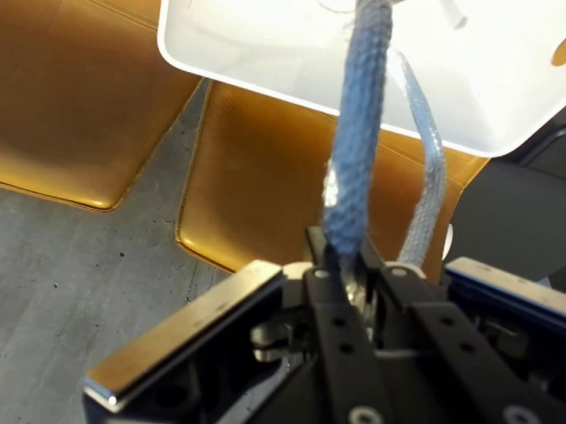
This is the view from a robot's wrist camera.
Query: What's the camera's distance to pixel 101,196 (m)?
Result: 0.431
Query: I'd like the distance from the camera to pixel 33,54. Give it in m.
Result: 0.481
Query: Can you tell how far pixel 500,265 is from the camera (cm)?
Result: 126.8
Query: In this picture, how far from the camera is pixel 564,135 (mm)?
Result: 1438
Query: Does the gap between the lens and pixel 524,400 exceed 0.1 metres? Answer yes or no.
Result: No
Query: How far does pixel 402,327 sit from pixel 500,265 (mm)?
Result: 1305
